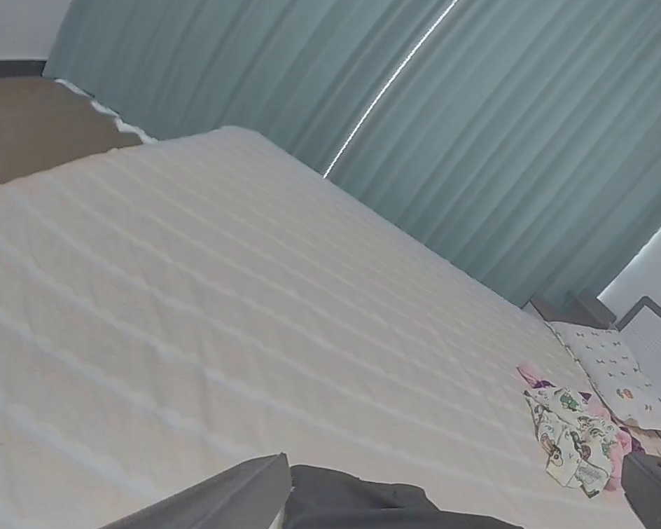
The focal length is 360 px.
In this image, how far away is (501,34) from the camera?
1.358 meters

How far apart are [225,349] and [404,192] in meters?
1.438

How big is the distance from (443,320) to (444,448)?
450 mm

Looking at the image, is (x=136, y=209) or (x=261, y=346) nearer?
(x=261, y=346)

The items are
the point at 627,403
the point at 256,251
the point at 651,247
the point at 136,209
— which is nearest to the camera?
the point at 136,209

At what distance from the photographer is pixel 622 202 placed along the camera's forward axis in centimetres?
154.0

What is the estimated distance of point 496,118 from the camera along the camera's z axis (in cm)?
151.2

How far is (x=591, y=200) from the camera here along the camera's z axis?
5.163ft

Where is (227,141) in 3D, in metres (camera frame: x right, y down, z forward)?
(-0.320, -0.363, 1.109)

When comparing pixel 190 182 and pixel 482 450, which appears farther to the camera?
pixel 190 182

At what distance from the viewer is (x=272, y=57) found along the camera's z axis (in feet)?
5.157

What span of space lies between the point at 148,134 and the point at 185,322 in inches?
66.84

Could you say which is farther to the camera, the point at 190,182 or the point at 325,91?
the point at 325,91

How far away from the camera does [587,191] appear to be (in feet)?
5.118

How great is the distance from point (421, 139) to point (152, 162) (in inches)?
48.51

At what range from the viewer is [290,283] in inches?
26.02

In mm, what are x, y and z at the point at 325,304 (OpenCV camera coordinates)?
(-11, 71, 665)

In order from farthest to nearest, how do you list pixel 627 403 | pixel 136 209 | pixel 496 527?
pixel 627 403 → pixel 136 209 → pixel 496 527

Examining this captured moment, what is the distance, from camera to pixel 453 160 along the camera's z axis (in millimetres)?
1632

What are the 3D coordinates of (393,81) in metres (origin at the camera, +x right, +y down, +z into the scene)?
(0.243, -0.820, 1.531)

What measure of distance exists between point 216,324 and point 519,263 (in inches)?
68.97

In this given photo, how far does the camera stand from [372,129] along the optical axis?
163.6cm

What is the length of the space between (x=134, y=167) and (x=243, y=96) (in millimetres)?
1142
